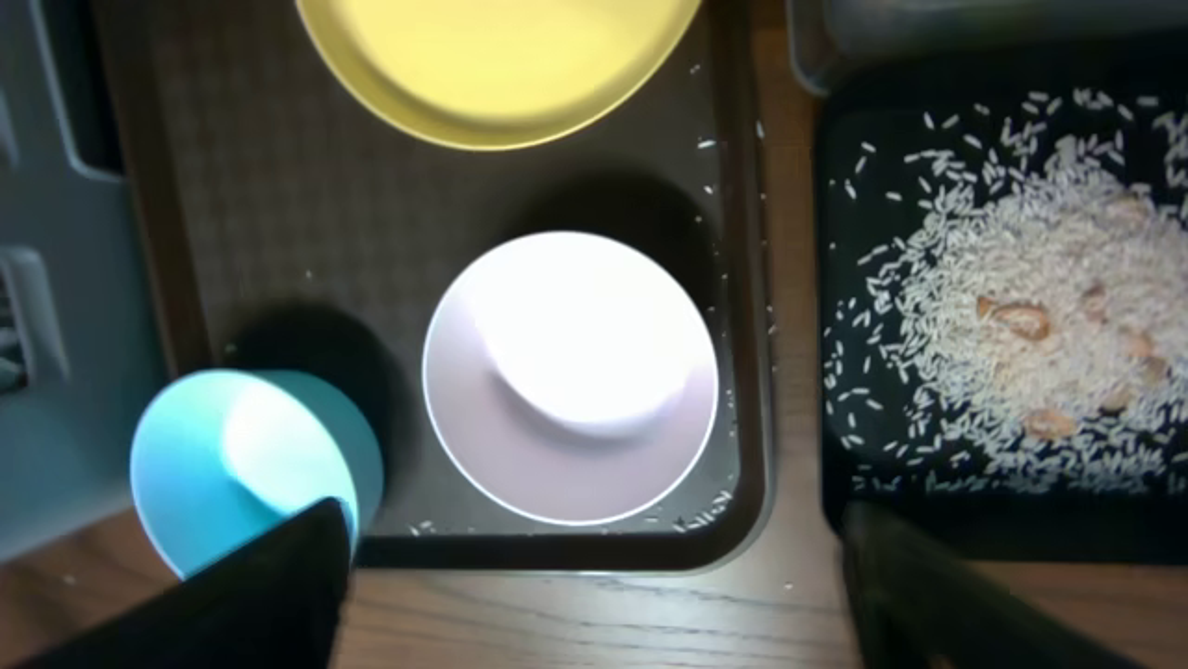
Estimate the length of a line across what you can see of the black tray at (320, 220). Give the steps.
Real size ~ 30.3 cm
Edges: (154, 285), (763, 285)
Apparent size = 763 - 154 = 609 px
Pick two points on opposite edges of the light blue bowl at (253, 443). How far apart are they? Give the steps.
Real size ~ 11.7 cm
Edges: (133, 485), (375, 440)
Apparent size = sqrt((375 - 133)**2 + (485 - 440)**2) = 246 px
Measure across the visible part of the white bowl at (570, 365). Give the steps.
Real size ~ 12.0 cm
Edges: (424, 379), (717, 379)
Apparent size = 717 - 424 = 293 px
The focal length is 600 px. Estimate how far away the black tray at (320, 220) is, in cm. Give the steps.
Depth = focal length * real size / apparent size = 600 * 30.3 / 609 = 29.9 cm
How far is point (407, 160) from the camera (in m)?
0.283
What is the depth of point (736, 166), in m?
0.257
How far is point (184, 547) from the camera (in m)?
0.296
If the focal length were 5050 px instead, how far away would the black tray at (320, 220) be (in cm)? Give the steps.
Depth = focal length * real size / apparent size = 5050 * 30.3 / 609 = 251.3 cm
